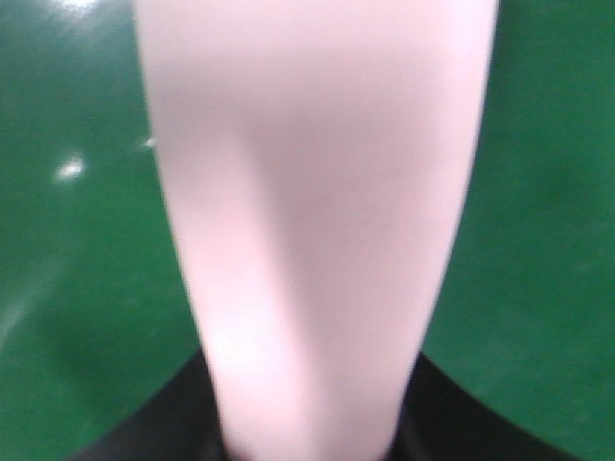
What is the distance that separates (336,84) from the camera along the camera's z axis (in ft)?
0.226

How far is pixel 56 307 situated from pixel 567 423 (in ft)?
0.480

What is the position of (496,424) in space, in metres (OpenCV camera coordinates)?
(0.027, 0.028, 0.080)

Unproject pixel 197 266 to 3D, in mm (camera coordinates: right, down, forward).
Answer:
(-17, 5, 84)

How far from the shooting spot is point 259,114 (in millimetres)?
72

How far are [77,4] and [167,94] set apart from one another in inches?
1.75

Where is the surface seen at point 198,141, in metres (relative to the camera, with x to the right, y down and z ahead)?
(-0.016, -0.013, 0.080)

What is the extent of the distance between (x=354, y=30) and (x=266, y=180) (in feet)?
0.077

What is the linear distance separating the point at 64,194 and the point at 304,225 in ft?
0.256

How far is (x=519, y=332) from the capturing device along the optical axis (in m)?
0.151

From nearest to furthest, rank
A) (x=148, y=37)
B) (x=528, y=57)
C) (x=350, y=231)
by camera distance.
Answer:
(x=350, y=231), (x=148, y=37), (x=528, y=57)

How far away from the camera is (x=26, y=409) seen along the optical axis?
154 mm

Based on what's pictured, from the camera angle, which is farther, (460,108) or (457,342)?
(457,342)

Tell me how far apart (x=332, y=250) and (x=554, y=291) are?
0.093 metres

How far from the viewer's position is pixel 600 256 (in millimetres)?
143

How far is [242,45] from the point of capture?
70mm

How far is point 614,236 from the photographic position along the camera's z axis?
141 mm

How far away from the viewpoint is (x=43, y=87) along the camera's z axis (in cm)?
11.8

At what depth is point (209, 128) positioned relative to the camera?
0.254 feet

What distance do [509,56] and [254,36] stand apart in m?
0.075

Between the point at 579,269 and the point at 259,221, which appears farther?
the point at 579,269

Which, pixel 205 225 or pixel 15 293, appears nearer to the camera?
pixel 205 225

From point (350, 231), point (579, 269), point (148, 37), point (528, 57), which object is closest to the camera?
point (350, 231)
